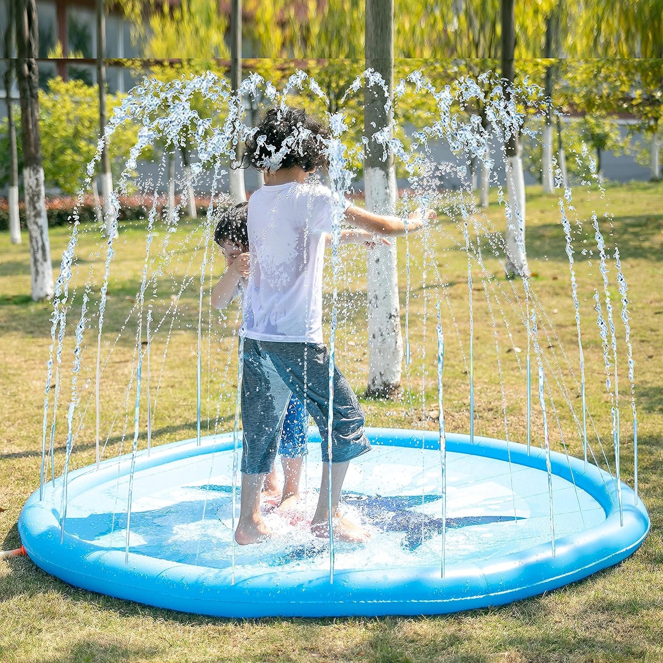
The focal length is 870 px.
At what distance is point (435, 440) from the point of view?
4.89 m

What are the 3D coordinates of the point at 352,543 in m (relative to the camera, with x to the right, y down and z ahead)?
(0.08, 0.85, 3.46)

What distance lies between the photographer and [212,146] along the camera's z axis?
3916mm

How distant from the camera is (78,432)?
546 centimetres

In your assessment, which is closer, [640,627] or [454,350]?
[640,627]

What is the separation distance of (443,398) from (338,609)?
11.0ft

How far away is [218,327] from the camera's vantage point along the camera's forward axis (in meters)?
8.86

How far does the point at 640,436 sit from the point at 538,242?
860 cm

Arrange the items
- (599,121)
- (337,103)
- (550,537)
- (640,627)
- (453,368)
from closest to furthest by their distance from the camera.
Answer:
1. (640,627)
2. (550,537)
3. (453,368)
4. (337,103)
5. (599,121)

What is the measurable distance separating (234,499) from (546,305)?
22.8 ft

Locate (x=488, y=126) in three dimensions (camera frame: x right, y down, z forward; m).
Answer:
(3.49, -4.55, 19.22)

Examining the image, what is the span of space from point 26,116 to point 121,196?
781 centimetres

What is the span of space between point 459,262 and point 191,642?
33.5ft

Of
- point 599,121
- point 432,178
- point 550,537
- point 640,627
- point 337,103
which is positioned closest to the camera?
point 640,627

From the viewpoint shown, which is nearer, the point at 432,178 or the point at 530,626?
the point at 530,626

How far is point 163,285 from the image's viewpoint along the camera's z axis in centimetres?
1141

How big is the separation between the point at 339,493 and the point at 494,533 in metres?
0.72

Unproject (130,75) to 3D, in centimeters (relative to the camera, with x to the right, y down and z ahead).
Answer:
(-305, -390, 1317)

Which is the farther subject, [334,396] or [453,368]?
[453,368]

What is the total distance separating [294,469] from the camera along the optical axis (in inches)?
151

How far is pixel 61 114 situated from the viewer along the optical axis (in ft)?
56.6

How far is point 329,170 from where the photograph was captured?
3.21 meters

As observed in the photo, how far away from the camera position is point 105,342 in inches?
324
